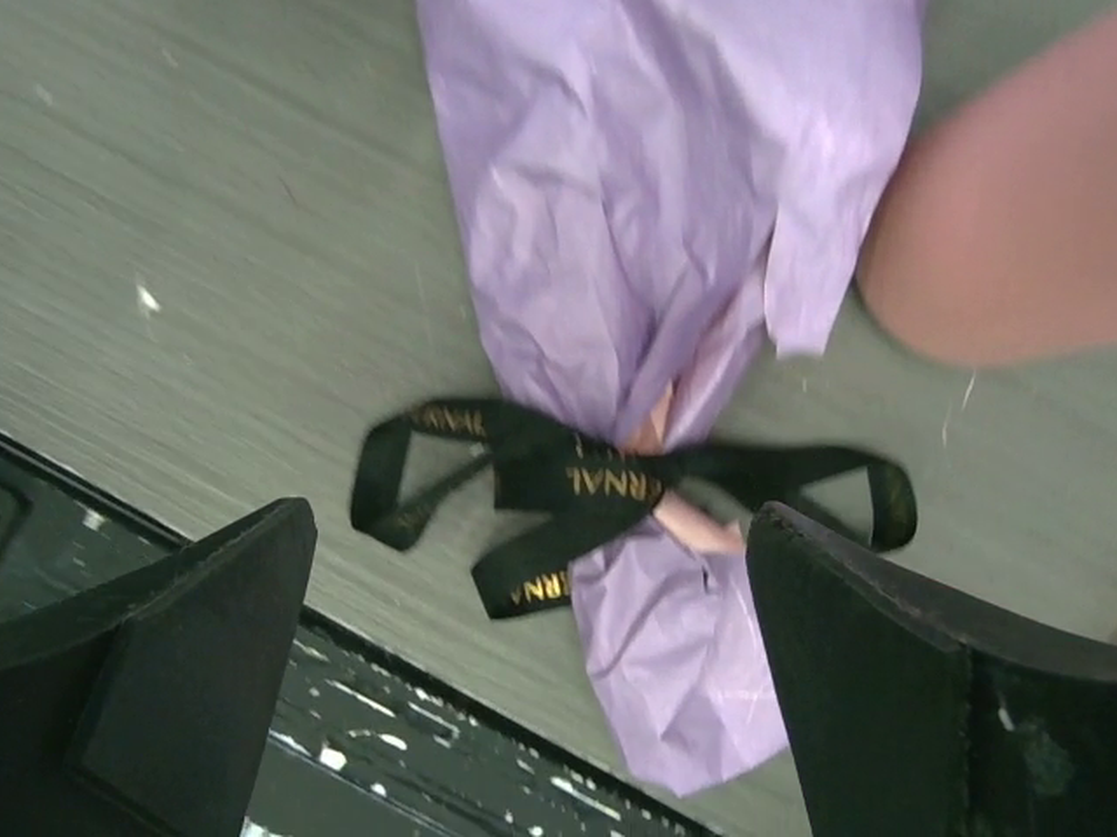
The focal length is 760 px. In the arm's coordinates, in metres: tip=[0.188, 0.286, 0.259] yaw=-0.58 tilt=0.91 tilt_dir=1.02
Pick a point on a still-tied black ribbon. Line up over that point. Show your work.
Still-tied black ribbon: pixel (566, 475)
Spot straight below the gripper: (545, 483)
Error right in the image ~ 0.008 m
Error up in the image ~ 0.004 m
Image right, in the arm's axes = (cos(yaw), sin(yaw)) = (cos(-0.58), sin(-0.58)) = (0.836, -0.548)
Image up, in the arm's axes = (-sin(yaw), cos(yaw)) = (0.548, 0.836)
Move = error right * image right + error up * image up = 0.008 * (0.836, -0.548) + 0.004 * (0.548, 0.836) = (0.009, -0.001) m
New position = tip + move = (0.188, 0.286) + (0.009, -0.001) = (0.197, 0.285) m
Distance to move = sqrt(0.009**2 + (-0.001)**2) = 0.009 m
Lined up before the move (within 0.02 m)? 0.009 < 0.02, so yes
